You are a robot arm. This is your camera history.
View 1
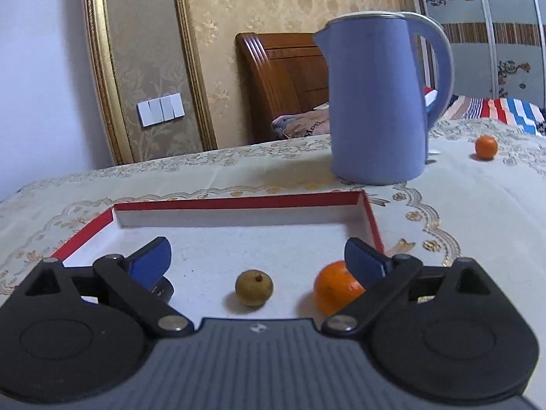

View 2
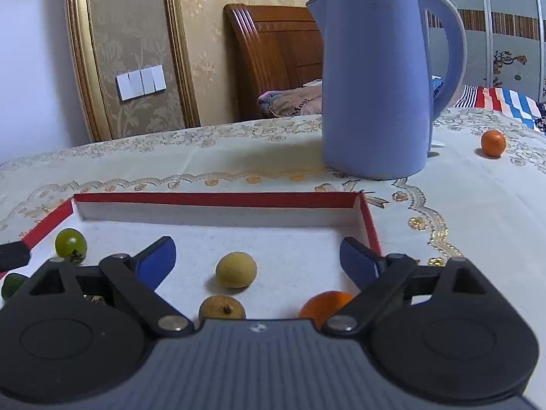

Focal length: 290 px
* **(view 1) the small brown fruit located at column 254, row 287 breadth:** 2.9 centimetres
